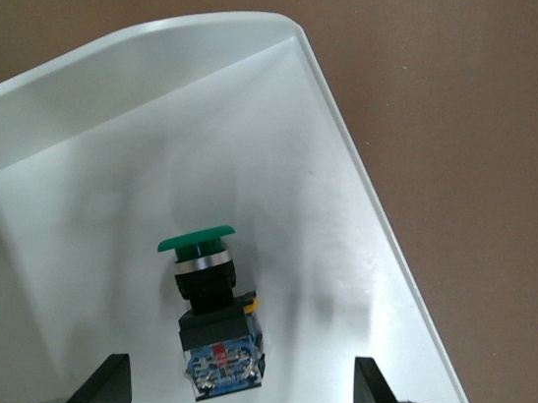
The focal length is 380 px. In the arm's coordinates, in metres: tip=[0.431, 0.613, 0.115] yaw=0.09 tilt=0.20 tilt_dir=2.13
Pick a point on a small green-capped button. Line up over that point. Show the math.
Small green-capped button: pixel (212, 310)
Going straight down, the gripper lands at: (250, 356)
Offset right in the image ~ -0.017 m
Offset up in the image ~ 0.022 m
Image right, in the arm's axes = (cos(yaw), sin(yaw)) = (cos(0.09), sin(0.09)) = (0.996, 0.090)
Image up, in the arm's axes = (-sin(yaw), cos(yaw)) = (-0.090, 0.996)
Move = offset right * image right + offset up * image up = -0.017 * (0.996, 0.090) + 0.022 * (-0.090, 0.996) = (-0.019, 0.020) m
Target = tip + move = (0.431, 0.613) + (-0.019, 0.020) = (0.412, 0.633) m
Length of the move = sqrt((-0.019)**2 + 0.020**2) = 0.028 m
Already lined up (within 0.02 m)? 0.028 >= 0.02, so no
